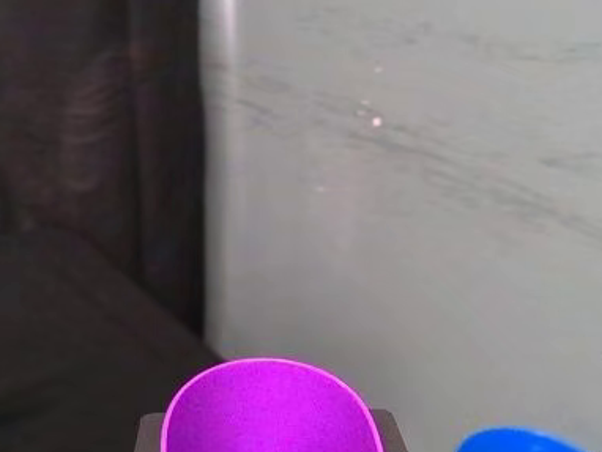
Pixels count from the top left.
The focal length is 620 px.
* **distance from camera to the surface at <457, 416>:** 29.8 inches
* **viewer distance to the surface at <564, 181>:** 23.4 inches
* **real distance the surface at <457, 416> to the surface at <416, 309>:** 5.3 inches
* **measured depth of the surface at <397, 279>:** 30.9 inches
* **dist the surface at <251, 405> to the surface at <71, 224>:** 30.8 inches
